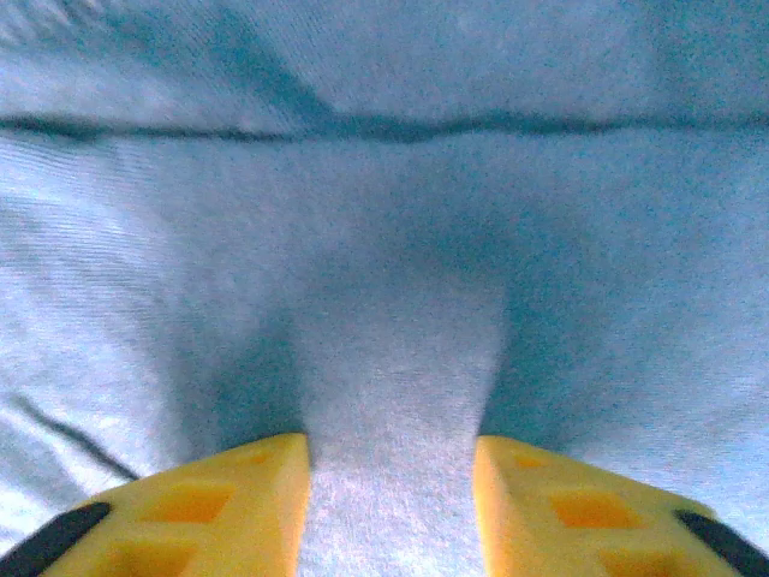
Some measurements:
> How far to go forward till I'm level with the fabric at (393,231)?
0.9 cm
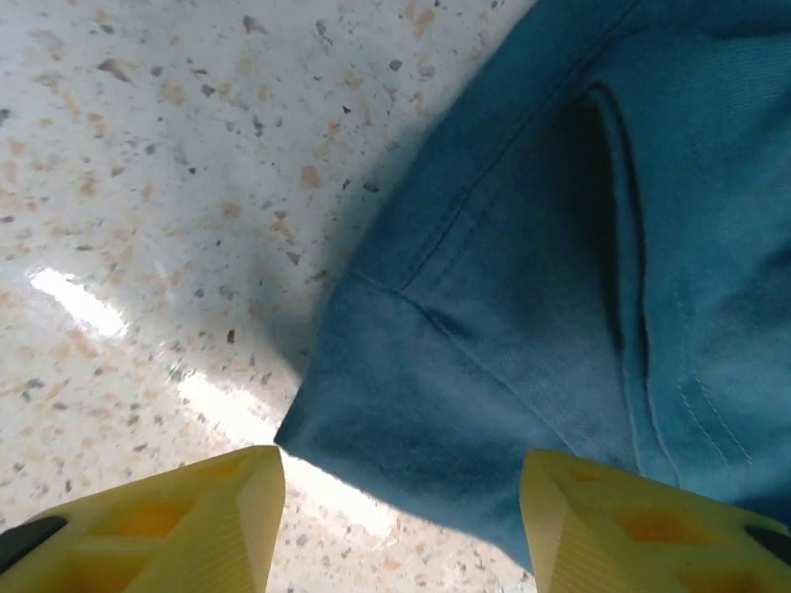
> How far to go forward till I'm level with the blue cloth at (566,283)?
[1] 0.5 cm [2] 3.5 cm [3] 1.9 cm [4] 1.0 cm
2
